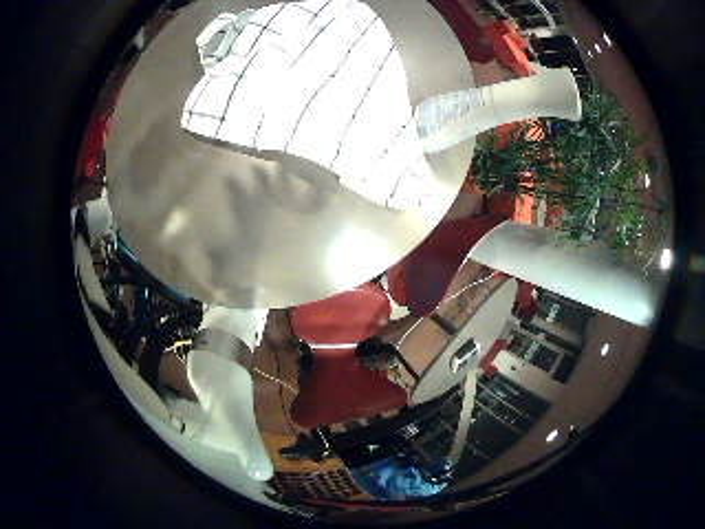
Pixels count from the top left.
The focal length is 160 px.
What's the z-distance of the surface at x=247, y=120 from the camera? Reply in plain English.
14 centimetres from the camera.
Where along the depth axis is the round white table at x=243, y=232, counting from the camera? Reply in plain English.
It's roughly 19 centimetres from the lens.
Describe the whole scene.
A fisheye view shows an indoor room with a pale round tabletop holding a white cloth with dark lines. Pale gripper fingers reach in around the edges. Red chairs, another table, greenery and ceiling lights are visible beyond.
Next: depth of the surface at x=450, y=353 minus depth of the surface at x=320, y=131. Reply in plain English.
About 41 centimetres further away.
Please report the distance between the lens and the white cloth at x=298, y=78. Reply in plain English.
It's about 15 centimetres away.
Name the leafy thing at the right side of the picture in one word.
Plant
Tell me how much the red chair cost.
Can't tell from the photo.
